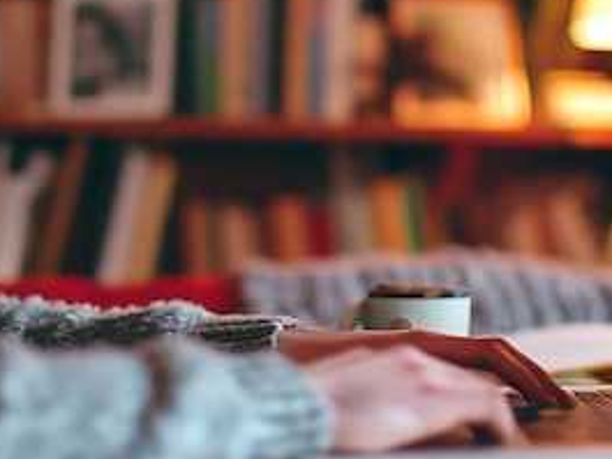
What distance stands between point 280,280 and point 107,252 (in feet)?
2.88

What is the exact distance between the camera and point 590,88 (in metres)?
3.18

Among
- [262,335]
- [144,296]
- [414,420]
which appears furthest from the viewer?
[144,296]

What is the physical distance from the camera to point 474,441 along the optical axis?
83cm

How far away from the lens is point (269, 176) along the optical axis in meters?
3.24

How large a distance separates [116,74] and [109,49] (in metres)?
0.05

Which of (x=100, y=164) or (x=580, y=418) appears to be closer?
(x=580, y=418)

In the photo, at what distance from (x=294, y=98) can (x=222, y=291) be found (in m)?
0.92

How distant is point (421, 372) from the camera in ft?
2.64

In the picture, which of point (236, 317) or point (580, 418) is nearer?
point (580, 418)

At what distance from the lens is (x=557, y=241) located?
3.20 metres

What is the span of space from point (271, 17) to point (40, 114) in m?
0.49

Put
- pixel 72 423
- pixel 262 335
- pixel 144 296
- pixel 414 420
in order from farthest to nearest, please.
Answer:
pixel 144 296
pixel 262 335
pixel 414 420
pixel 72 423

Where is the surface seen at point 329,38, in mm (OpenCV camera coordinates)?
(45, -374, 2976)

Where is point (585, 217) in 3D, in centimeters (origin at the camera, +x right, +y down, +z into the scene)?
(59, -2, 325)

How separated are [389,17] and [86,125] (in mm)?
669

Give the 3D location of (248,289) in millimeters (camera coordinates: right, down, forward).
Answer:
(-80, 83, 2091)

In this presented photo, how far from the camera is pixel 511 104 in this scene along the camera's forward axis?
10.4 feet

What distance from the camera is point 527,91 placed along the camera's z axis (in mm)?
3196

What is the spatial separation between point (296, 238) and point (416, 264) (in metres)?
0.96

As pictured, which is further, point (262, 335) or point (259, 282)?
point (259, 282)

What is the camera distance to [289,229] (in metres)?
3.05

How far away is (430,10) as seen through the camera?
308 centimetres
